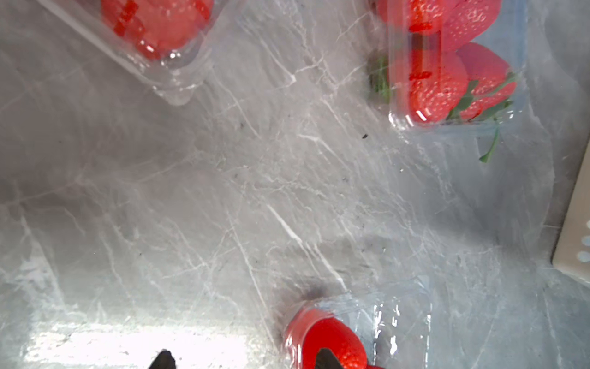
If I drew a straight line from pixel x=259, y=206 to pixel x=441, y=293, how long would it be? I need it in centimetres. A rough figure will do. Write numbers in words. Eighteen centimetres.
Guess how far pixel x=259, y=206 is from the lens. I need it in centimetres. A rough figure will do. Write numbers in words. Seventeen centimetres.
Is pixel x=196, y=229 out past 30 centimetres from the camera? No.
